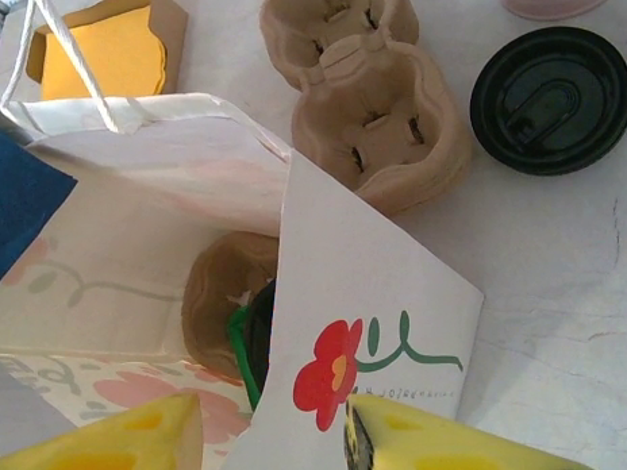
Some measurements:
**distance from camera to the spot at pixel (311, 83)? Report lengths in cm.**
Around 38.2 cm.

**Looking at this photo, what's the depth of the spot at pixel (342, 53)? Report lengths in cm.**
Around 37.2 cm.

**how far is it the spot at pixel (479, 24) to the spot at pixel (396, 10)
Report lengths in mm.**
Around 94 mm.

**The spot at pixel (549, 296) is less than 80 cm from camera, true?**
Yes.

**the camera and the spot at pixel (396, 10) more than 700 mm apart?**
No.

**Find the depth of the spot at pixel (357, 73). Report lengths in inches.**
Around 14.4 in.

